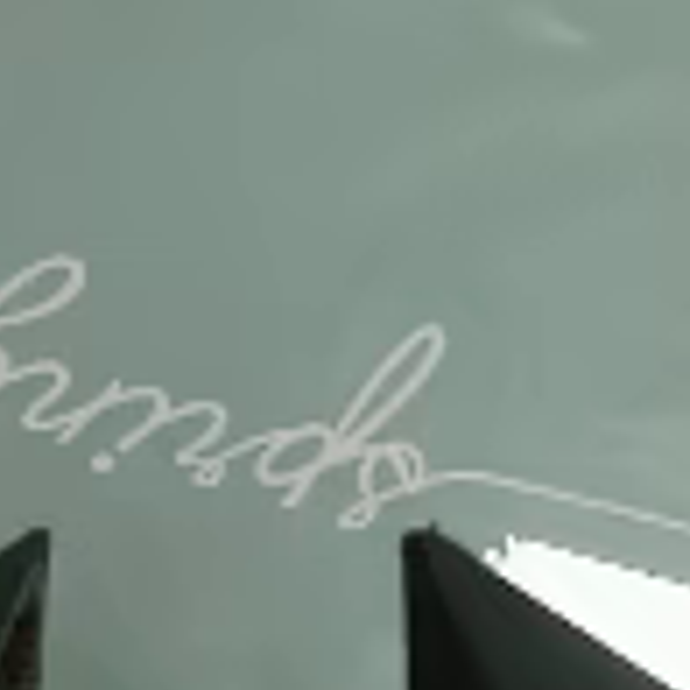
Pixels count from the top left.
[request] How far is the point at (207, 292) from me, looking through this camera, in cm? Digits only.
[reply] 29.1
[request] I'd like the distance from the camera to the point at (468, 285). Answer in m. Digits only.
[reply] 0.288
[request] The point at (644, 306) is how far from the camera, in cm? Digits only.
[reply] 28.7
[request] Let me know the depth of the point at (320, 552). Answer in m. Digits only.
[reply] 0.312
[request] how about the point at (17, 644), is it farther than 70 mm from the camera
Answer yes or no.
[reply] Yes
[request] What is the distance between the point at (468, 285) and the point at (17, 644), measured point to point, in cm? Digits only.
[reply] 13.7
